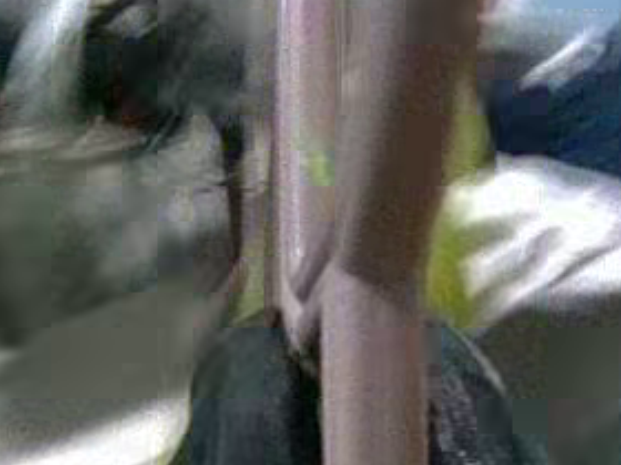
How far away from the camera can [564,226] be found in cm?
54.2

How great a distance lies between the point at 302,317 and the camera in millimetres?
72

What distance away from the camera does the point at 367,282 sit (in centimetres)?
6.6

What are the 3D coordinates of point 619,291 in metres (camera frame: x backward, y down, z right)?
(-0.553, 0.037, 0.187)

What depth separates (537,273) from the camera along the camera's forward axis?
1.770 feet

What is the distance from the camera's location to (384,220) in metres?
0.063

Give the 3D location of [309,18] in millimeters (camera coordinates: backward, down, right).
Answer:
(-88, -21, 0)

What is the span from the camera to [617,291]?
55.3 cm

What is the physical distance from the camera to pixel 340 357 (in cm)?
6.5

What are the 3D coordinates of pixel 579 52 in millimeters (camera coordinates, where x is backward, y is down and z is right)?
(-732, -142, 213)

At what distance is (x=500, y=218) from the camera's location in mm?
535

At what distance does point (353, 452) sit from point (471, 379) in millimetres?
14

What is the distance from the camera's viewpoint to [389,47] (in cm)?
6.1
